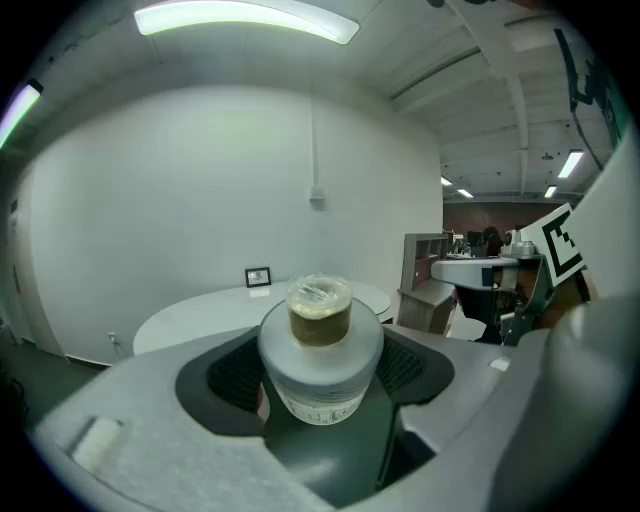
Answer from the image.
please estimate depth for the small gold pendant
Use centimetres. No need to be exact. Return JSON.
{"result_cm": null}
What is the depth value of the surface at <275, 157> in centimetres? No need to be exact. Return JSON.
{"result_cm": 86}
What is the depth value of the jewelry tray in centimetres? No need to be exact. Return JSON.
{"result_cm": null}
